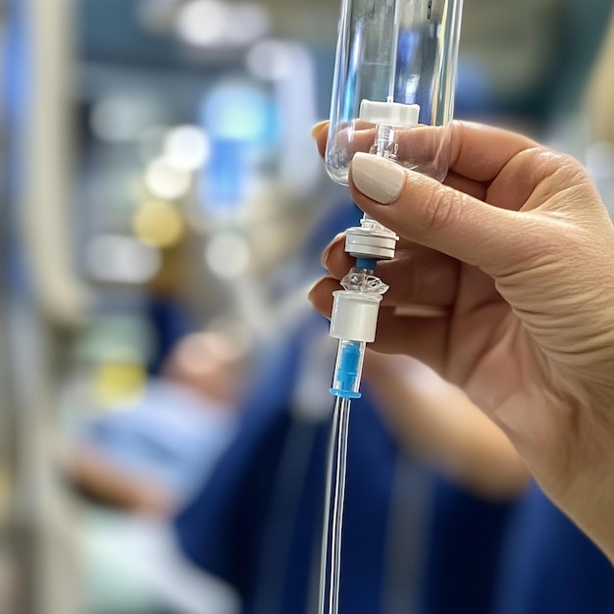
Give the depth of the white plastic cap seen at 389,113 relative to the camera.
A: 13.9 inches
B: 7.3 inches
A
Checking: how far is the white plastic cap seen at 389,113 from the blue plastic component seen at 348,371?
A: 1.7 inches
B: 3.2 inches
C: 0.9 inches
B
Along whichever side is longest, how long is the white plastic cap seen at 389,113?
0.7 inches
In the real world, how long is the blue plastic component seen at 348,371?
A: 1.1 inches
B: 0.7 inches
B
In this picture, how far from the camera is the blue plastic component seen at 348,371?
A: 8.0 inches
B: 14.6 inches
B
